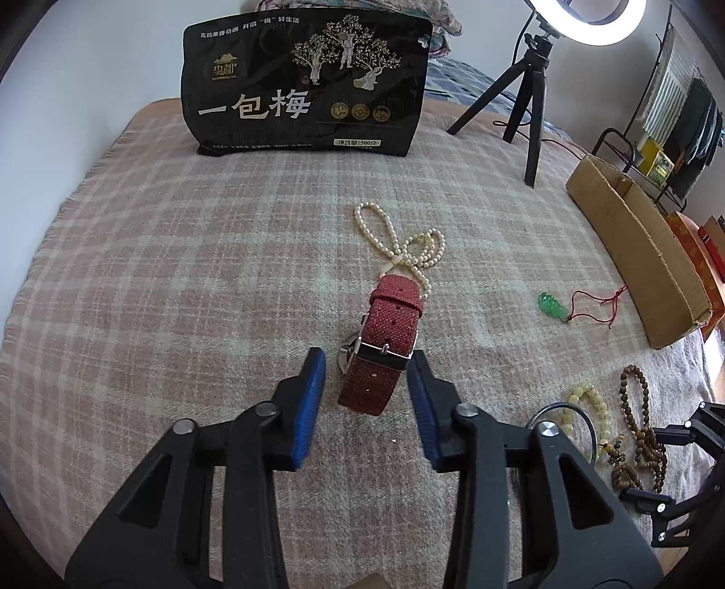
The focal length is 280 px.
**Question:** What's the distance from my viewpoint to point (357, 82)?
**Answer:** ~0.207 metres

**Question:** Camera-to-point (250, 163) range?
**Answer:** ~0.232 metres

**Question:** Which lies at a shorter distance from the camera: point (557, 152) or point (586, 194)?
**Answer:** point (586, 194)

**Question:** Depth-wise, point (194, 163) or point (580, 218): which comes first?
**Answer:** point (194, 163)

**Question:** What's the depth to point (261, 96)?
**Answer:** ~0.206 metres

